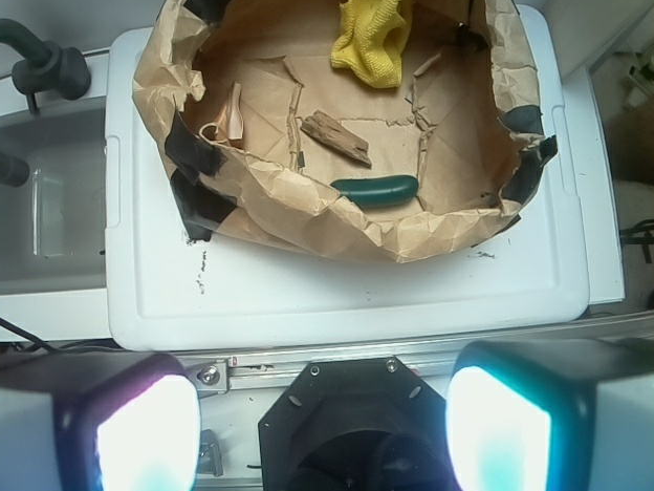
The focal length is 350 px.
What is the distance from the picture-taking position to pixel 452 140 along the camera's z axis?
0.968 ft

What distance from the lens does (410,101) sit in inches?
11.94

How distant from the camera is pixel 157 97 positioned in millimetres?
193

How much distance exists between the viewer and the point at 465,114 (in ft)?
0.97

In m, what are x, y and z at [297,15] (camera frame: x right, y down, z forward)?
(-0.025, -0.195, 0.286)

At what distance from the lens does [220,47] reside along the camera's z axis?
294 millimetres

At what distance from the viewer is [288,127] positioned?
11.57 inches

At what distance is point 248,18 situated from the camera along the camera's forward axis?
0.28 m

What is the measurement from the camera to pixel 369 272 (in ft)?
0.96

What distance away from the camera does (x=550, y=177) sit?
1.003 feet
